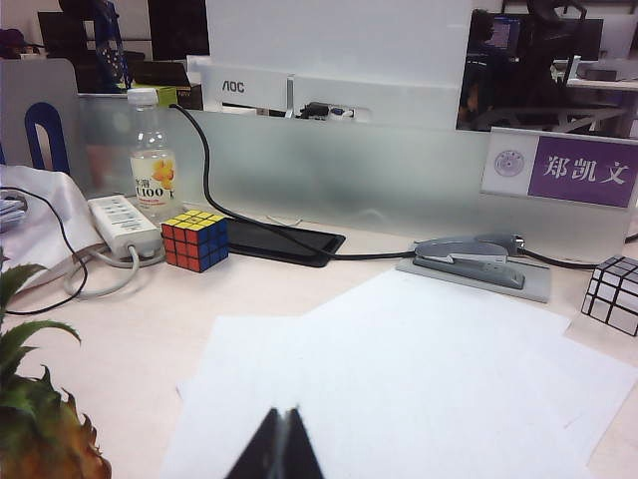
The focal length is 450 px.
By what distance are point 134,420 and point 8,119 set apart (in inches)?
22.32

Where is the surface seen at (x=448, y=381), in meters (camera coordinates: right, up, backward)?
(0.109, -0.127, -0.401)

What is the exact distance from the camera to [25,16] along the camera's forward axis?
3.807 metres

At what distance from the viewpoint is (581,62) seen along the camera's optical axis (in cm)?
364.3

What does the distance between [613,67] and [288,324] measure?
4.108 metres

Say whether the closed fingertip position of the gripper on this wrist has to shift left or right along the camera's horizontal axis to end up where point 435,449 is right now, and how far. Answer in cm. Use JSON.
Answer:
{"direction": "right", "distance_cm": 9.0}

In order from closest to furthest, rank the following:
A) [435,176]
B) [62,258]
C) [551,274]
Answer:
[62,258], [551,274], [435,176]

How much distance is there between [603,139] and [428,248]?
0.249 metres

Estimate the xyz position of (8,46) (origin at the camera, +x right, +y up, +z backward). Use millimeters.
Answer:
(-2496, 1511, -3562)

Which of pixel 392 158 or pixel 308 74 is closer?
pixel 392 158

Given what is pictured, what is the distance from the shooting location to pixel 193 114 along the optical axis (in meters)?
0.730

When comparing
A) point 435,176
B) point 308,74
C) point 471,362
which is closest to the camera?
point 471,362

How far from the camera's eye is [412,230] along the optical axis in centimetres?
69.8

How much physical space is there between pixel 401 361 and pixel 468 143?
33.4cm

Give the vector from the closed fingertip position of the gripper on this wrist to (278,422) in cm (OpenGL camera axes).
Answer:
(-2.7, -10.5, -25.5)

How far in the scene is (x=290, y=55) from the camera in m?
0.846

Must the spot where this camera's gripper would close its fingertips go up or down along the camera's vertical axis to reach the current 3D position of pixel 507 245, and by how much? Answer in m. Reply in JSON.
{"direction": "up", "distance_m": 0.028}

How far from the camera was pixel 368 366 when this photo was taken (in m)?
0.417

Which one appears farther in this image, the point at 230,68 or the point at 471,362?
the point at 230,68

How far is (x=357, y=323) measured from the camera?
1.574ft

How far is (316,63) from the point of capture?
0.823 metres

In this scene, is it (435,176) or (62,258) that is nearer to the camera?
(62,258)

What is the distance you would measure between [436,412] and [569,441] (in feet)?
0.323

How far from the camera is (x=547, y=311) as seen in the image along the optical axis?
1.671 ft

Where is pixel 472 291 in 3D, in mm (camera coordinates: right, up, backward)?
(177, -65, -546)

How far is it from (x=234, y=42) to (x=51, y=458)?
859mm

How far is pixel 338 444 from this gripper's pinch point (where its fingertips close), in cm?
26.8
